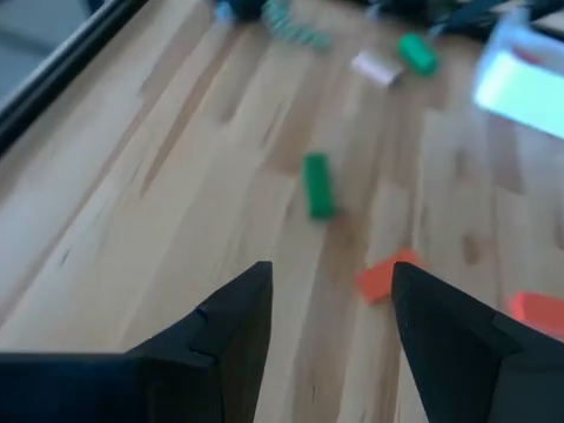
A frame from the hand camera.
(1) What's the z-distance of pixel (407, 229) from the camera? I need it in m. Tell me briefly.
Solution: Estimated at 0.392 metres.
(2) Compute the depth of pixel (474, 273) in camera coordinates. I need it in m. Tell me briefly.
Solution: 0.373 metres from the camera.
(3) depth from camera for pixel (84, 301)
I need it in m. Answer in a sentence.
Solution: That's 0.316 metres.
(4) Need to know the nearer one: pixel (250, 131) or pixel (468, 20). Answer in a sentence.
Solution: Pixel (250, 131) is nearer the lens.
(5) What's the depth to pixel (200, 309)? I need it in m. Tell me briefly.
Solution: Roughly 0.075 metres.
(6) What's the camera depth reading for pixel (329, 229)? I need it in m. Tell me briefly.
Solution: Maybe 0.381 metres.
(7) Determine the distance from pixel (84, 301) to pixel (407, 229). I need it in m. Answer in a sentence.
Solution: That's roughly 0.306 metres.
